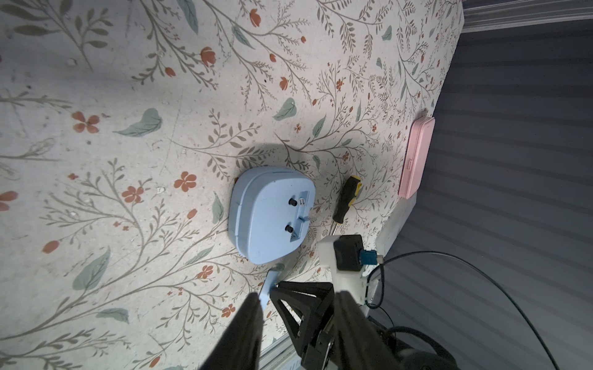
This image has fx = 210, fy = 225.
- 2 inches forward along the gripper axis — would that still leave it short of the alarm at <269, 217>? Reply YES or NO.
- YES
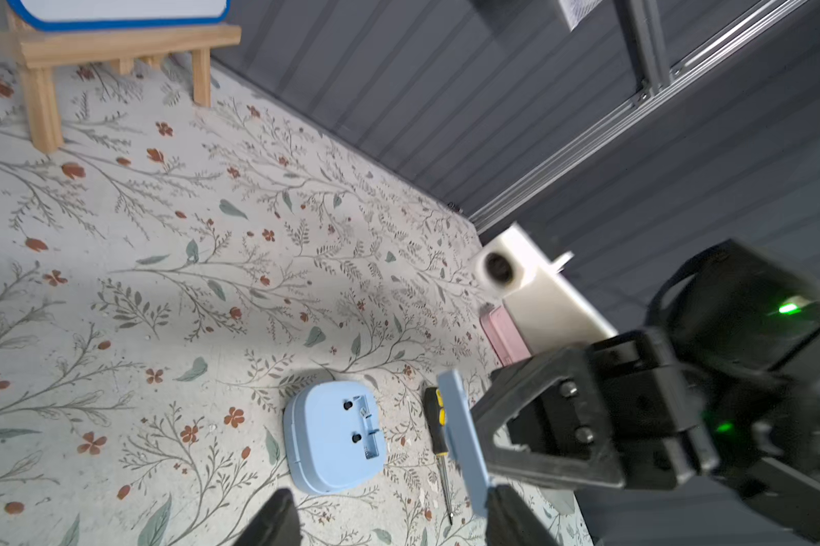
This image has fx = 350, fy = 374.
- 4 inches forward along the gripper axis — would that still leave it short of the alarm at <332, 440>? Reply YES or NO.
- YES
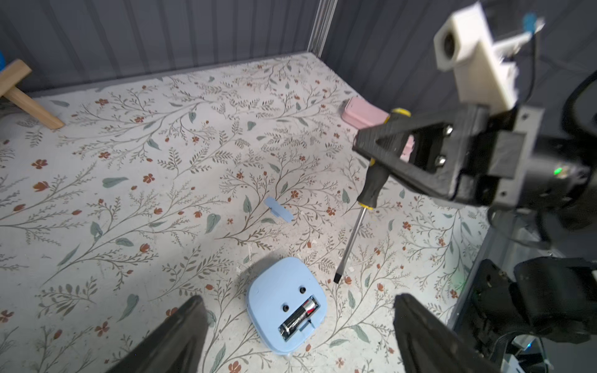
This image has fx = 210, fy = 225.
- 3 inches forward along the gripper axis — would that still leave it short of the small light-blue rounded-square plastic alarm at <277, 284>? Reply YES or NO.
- YES
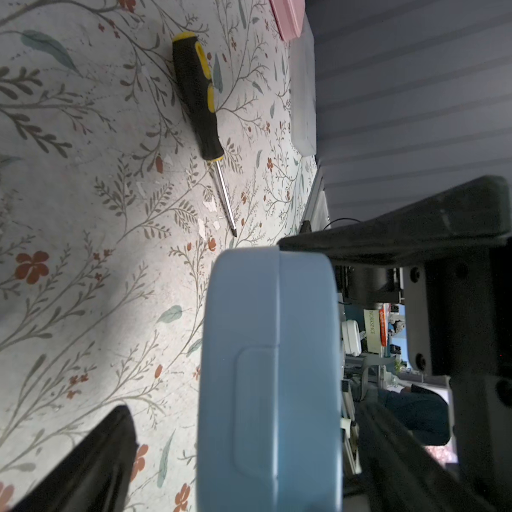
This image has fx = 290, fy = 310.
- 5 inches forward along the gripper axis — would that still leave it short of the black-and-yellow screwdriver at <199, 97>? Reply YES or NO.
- YES
